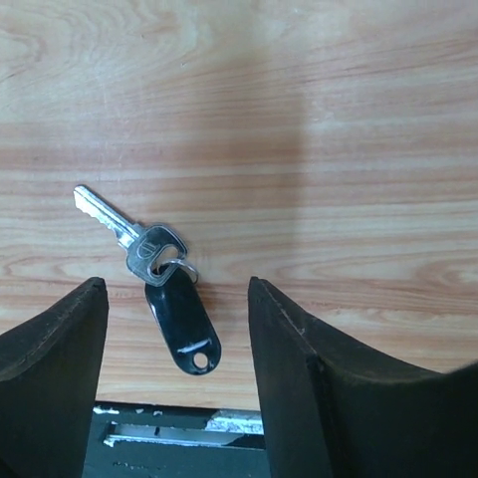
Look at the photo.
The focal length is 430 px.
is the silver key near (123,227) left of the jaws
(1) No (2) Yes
(2)
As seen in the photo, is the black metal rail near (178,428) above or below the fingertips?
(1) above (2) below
(2)
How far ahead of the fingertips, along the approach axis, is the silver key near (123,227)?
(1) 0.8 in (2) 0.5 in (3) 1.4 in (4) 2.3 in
(3)
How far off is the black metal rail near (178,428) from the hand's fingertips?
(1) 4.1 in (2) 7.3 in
(1)
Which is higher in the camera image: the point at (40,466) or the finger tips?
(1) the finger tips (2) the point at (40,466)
(1)
